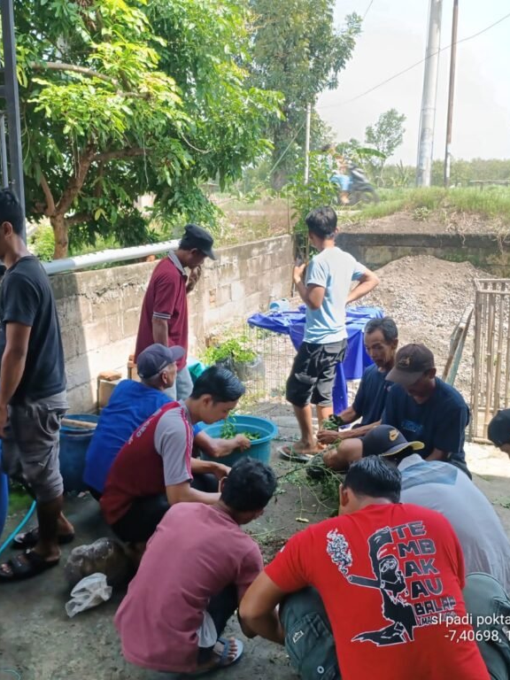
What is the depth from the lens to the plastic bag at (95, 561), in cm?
303.5
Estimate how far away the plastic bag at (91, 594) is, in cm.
289.6
